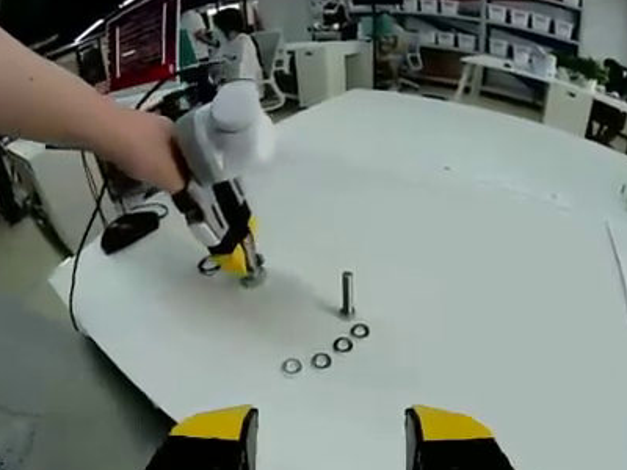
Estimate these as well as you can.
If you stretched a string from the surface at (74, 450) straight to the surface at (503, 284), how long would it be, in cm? 52.5
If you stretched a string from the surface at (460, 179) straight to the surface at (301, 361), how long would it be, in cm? 44.7
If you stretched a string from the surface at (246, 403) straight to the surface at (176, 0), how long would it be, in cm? 76.1
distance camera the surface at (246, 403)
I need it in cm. 26.6
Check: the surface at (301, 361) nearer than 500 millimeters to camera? Yes.
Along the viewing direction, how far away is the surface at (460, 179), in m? 0.564
